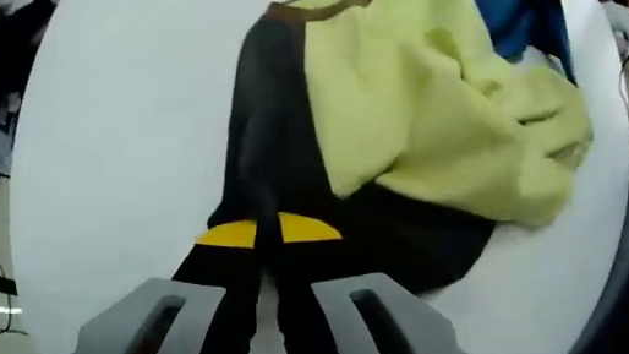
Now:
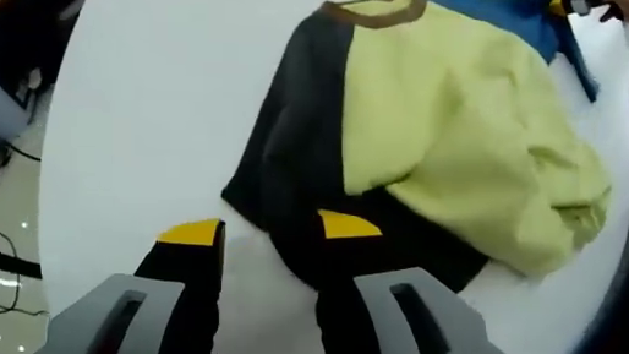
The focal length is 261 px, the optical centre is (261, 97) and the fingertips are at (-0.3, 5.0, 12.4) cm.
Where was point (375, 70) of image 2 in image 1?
[333, 61]
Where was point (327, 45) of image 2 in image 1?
[279, 45]
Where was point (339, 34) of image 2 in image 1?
[291, 32]
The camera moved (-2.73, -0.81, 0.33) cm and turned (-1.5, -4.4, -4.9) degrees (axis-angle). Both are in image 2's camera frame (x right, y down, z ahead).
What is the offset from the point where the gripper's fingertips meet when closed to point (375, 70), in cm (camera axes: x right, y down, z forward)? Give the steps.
In image 1: (333, 61)
Lens distortion: too large to triangulate
Estimated depth ≈ 19.9 cm
Right of the camera ≈ 9.4 cm
Down from the camera ≈ -2.2 cm
Offset = (right, down, depth) − fingertips = (9.4, -2.2, 19.9) − (-0.3, 5.0, 12.4) = (9.7, -7.2, 7.5) cm
Between the fingers? no
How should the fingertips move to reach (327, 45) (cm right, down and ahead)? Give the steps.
In image 1: (279, 45)
Lens distortion: too large to triangulate
Estimated depth ≈ 22.4 cm
Right of the camera ≈ 5.9 cm
Down from the camera ≈ -4.6 cm
Offset = (right, down, depth) − fingertips = (5.9, -4.6, 22.4) − (-0.3, 5.0, 12.4) = (6.2, -9.6, 10.0) cm
Between the fingers? no
